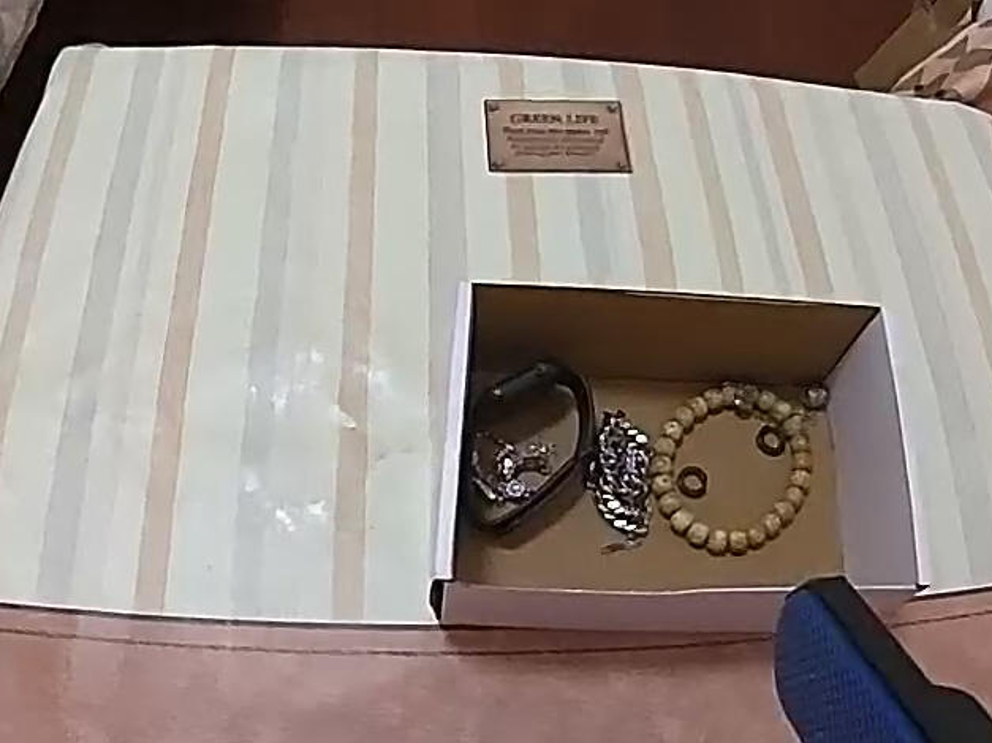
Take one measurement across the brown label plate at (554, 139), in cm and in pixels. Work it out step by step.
Actual size ≈ 7.7 cm
Edges: (484, 136), (627, 136)
Size in pixels = 627 - 484 = 143 px
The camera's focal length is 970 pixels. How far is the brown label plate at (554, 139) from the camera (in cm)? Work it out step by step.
Depth = focal length × actual size / size in pixels = 970 × 7.7 / 143 = 52.2 cm
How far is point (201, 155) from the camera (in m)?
0.508
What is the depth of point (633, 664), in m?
0.362
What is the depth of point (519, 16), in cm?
119.3
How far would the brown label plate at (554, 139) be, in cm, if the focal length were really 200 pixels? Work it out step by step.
Depth = focal length × actual size / size in pixels = 200 × 7.7 / 143 = 10.8 cm
